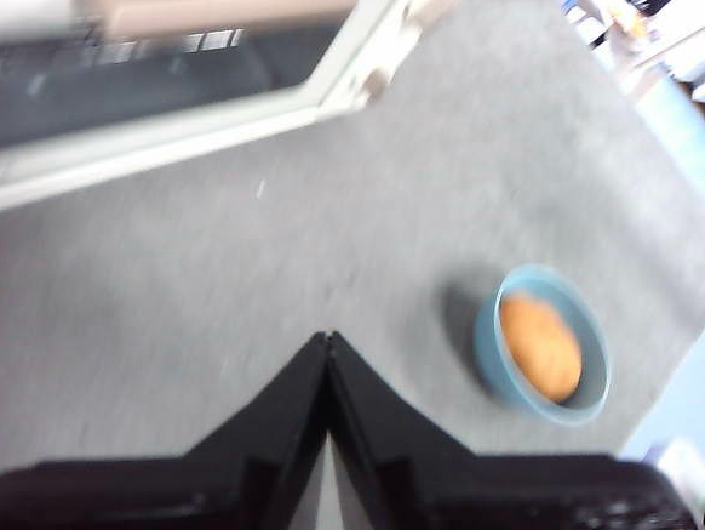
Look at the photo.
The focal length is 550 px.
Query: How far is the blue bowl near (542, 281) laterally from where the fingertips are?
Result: 18.4 cm to the right
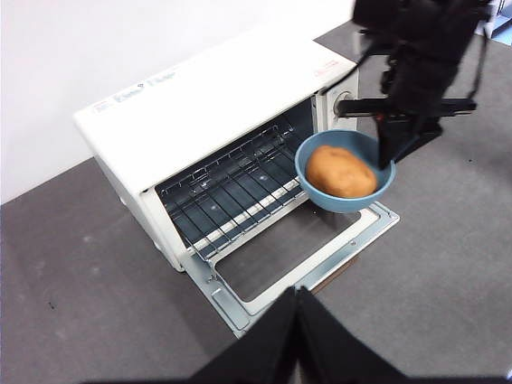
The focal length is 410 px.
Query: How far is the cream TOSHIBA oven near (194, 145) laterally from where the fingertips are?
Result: 12.6 cm to the left
